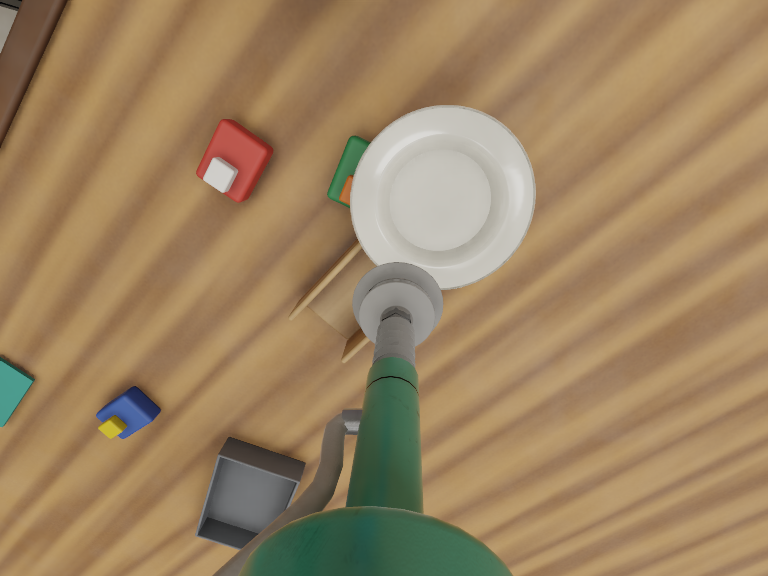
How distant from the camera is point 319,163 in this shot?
0.997ft

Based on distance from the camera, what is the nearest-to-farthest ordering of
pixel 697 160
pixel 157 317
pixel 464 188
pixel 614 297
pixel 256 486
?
pixel 464 188, pixel 697 160, pixel 614 297, pixel 157 317, pixel 256 486

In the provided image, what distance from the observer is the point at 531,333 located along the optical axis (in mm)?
348

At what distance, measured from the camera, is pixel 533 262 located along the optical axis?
323 mm

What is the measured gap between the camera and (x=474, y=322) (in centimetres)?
34.8

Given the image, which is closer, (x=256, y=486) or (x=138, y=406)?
(x=138, y=406)

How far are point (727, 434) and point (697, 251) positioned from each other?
0.662 ft

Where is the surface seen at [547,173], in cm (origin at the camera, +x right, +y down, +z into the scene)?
(12.5, -8.8, 29.5)

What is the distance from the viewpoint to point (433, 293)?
7.25 inches

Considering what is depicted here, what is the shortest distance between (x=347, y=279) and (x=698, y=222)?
0.927 ft

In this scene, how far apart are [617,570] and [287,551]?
0.582m

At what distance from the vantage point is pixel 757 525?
41.8 cm

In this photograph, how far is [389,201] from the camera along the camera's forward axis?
0.263 m

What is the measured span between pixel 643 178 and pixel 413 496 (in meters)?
0.309

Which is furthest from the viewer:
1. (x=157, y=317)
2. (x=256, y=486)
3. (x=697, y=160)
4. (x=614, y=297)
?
(x=256, y=486)

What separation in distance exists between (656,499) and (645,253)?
28.6cm

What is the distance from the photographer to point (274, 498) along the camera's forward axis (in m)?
0.450

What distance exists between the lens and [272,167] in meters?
0.308

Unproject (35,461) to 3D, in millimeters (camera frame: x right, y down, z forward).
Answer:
(-416, 207, 459)

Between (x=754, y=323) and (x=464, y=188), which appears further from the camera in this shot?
(x=754, y=323)

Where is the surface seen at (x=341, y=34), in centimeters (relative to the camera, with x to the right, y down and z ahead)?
(-3.0, -17.8, 26.9)

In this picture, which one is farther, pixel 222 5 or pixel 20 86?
pixel 20 86

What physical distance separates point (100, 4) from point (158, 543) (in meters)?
0.590
